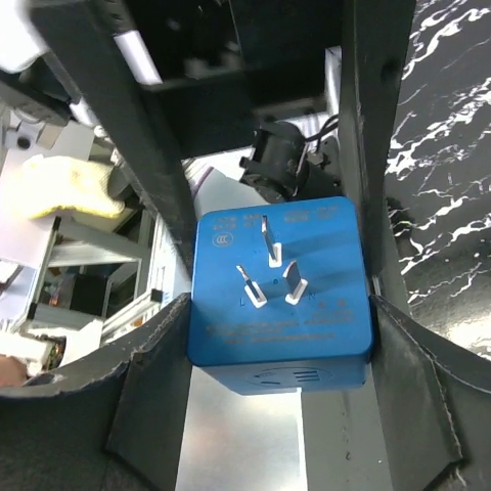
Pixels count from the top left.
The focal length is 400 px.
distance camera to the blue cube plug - 5.0 in.
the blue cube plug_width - 2.3 in.
